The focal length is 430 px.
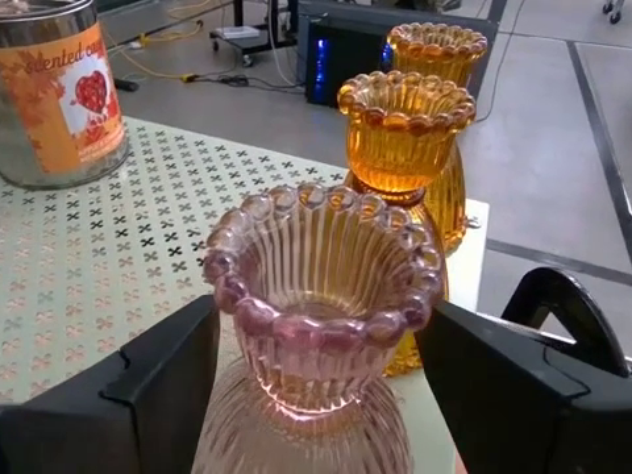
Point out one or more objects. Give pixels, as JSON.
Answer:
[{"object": "pink glass holder", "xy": [310, 262]}]

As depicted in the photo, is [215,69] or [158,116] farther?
[215,69]

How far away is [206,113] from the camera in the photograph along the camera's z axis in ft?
8.416

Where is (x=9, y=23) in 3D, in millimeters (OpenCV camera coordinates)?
(-137, -95, 179)

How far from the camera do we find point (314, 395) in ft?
0.306

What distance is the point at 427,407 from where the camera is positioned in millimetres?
147

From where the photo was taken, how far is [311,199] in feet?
0.315

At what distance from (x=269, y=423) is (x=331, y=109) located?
2.713 meters

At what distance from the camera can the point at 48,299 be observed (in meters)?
0.170

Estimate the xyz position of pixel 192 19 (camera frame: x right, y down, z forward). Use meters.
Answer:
(-1.194, -2.110, 4.036)

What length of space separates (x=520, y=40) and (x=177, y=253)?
15.196 ft

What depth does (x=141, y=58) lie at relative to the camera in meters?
3.264

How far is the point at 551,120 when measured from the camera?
2779 millimetres

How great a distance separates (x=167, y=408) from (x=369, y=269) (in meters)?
0.051

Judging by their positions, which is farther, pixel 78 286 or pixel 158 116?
pixel 158 116

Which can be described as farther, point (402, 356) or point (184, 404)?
point (402, 356)

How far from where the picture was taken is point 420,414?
14.5 centimetres

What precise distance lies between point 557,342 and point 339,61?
2497 millimetres
